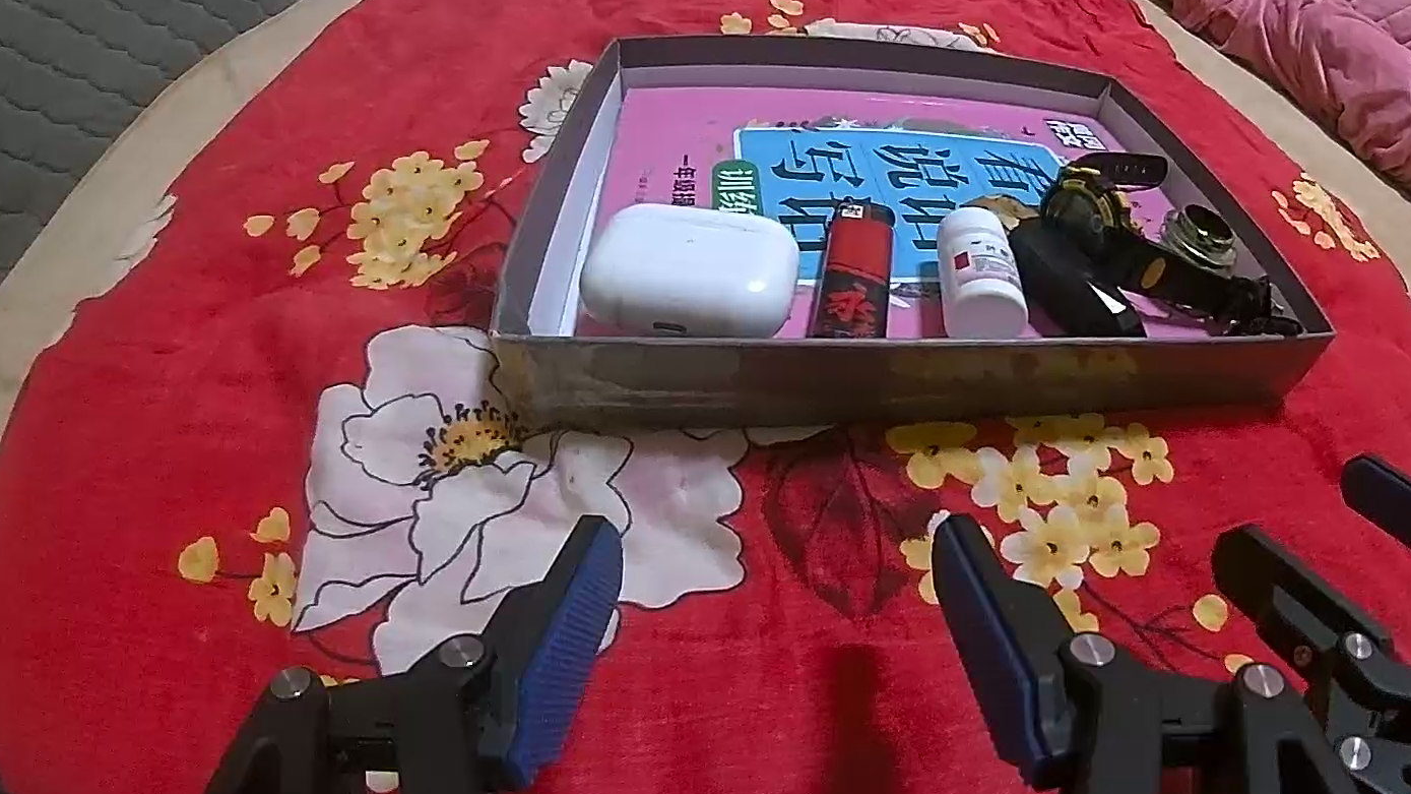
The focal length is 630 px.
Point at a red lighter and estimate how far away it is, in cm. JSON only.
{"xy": [855, 285], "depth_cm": 20.0}
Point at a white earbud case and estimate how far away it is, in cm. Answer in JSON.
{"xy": [688, 277], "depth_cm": 15.8}
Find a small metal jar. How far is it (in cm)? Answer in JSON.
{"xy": [1201, 246], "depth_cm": 20.7}
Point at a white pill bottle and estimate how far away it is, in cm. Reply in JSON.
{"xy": [979, 275], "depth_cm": 18.5}
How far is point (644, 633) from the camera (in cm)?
13.9
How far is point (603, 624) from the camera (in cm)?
10.5
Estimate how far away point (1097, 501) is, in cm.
17.2
